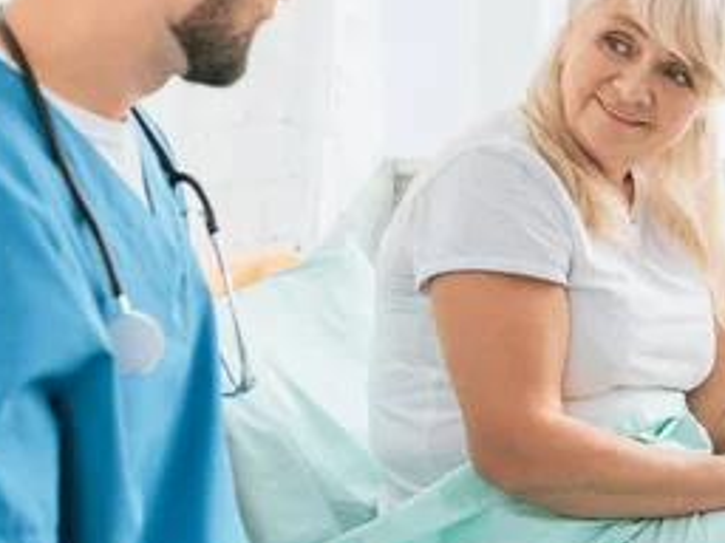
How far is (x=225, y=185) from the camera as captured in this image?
2.67 metres

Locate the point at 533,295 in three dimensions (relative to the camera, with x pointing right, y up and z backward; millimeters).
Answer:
(163, -23, -1864)

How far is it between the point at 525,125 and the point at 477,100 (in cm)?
107

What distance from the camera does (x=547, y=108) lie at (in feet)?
6.64

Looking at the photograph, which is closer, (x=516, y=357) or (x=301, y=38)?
(x=516, y=357)

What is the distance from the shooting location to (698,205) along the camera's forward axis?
7.04 ft

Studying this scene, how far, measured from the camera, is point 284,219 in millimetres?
2821

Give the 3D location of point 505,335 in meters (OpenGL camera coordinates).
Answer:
(0.13, -0.06, -1.84)

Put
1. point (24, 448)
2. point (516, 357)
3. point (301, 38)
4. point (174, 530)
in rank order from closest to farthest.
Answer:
point (24, 448), point (174, 530), point (516, 357), point (301, 38)

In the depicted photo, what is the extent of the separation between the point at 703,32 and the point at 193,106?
82cm

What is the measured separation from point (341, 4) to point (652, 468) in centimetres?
129

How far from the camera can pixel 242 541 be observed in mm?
1330

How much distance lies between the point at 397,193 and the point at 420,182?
100 centimetres

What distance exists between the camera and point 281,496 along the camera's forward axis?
2.00 meters

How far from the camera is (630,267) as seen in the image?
2.03 meters

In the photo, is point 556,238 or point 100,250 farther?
point 556,238

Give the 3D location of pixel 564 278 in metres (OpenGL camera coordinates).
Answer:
(0.20, -0.01, -1.91)

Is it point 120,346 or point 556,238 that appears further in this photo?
point 556,238

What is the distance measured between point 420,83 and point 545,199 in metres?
1.21

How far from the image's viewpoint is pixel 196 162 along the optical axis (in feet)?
8.52

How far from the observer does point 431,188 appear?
1.93 meters

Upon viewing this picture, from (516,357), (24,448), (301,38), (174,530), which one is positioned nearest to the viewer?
(24,448)

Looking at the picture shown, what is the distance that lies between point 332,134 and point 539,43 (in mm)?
344
